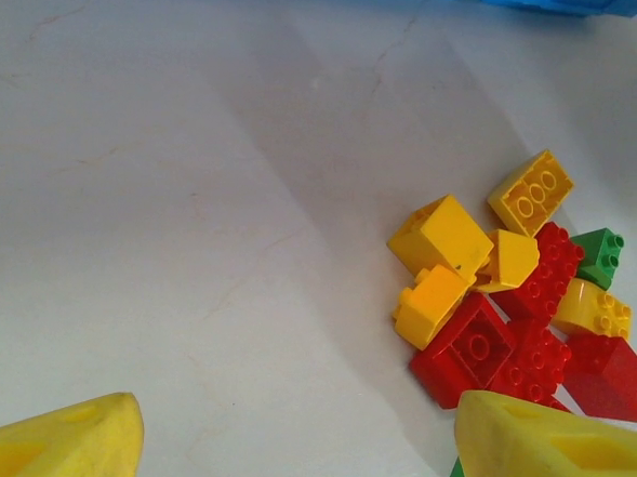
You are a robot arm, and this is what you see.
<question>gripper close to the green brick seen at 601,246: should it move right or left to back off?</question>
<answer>Left</answer>
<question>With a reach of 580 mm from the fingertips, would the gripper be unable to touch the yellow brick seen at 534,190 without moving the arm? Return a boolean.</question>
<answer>False</answer>
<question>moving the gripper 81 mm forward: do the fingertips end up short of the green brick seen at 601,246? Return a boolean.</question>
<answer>True</answer>
